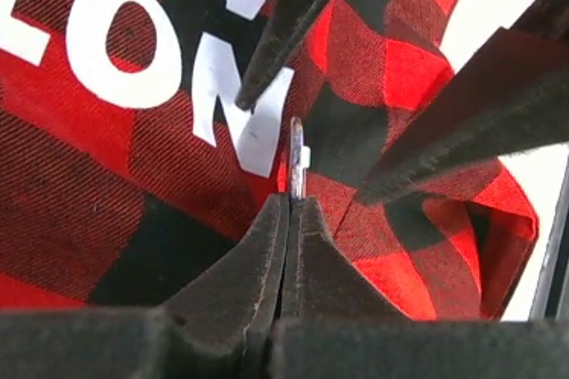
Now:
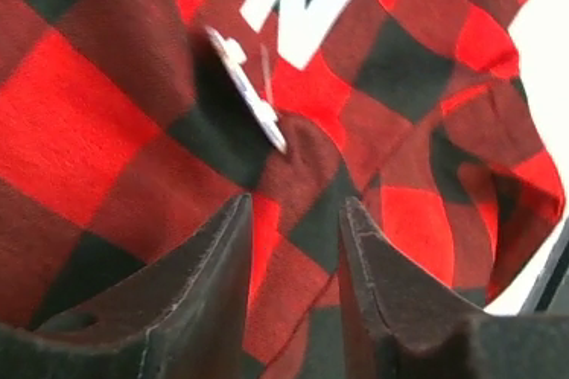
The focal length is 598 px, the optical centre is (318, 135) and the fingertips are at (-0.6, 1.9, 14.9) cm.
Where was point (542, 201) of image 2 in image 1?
[515, 220]
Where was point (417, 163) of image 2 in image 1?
[372, 227]
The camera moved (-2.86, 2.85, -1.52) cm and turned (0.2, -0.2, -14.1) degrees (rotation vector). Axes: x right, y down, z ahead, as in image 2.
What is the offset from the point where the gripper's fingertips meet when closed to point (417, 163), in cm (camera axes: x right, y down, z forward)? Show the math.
Same point in image 1: (372, 227)
Lens distortion: small
Without the rotation = (372, 227) rotated by (-0.2, 0.2, 14.1) degrees = (350, 240)
Parallax in y = 240 - 163 = 77 px
Pixels from centre = 240 - 135 = 105 px
Depth = (focal length * move down - pixels from centre * move ahead) / parallax = (598 * 2.85 - 105 * (-1.52)) / 77 = (1704.3 - (-159.6)) / 77 = 1863.9 / 77 = 24.2 cm
Right of the camera = (x - centre x) * depth / focal length = (417 - 318) * 24.2 / 598 = 4.0 cm
Down from the camera = (y - centre y) * depth / focal length = (163 - 135) * 24.2 / 598 = 1.1 cm
Offset = (right, down, depth) - fingertips = (4.0, 1.1, 24.2) - (-0.6, 1.9, 14.9) = (4.6, -0.8, 9.3) cm
Between the fingers? no
